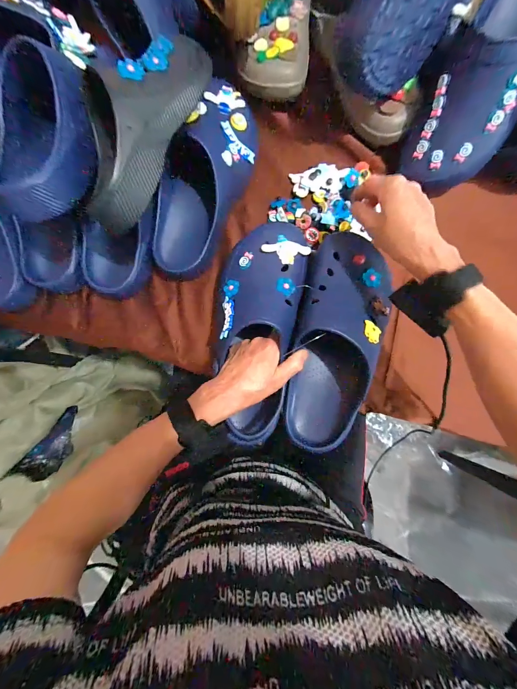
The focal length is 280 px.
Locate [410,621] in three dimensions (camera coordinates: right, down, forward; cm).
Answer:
(9.7, 17.6, 17.6)

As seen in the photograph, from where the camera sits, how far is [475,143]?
1.222ft

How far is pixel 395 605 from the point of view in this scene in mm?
186

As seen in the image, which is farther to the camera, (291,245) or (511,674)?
(291,245)

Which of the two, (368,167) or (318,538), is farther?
(368,167)

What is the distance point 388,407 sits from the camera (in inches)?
16.69

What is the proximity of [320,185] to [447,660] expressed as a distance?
0.526 metres

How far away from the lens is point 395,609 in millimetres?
184

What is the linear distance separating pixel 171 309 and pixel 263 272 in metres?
0.170

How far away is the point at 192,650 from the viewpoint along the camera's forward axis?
0.166 m

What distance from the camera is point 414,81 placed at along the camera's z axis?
40.3 cm

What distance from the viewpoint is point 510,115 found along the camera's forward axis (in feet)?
1.151

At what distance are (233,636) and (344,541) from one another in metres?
0.109

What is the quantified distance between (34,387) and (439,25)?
1.265m

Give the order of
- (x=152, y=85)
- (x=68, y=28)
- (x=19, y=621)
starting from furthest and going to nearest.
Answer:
(x=68, y=28) > (x=152, y=85) > (x=19, y=621)

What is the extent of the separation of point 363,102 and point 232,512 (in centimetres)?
59.1

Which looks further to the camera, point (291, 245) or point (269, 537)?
point (291, 245)

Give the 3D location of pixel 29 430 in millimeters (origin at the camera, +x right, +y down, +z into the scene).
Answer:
(-697, 263, 843)

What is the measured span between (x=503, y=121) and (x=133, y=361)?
990 millimetres

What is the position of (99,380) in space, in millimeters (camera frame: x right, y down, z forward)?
(-510, 115, 892)

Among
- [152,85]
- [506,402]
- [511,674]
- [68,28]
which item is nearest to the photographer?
[511,674]

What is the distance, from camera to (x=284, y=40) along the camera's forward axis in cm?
41.2

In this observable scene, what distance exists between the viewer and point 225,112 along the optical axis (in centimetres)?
41.4
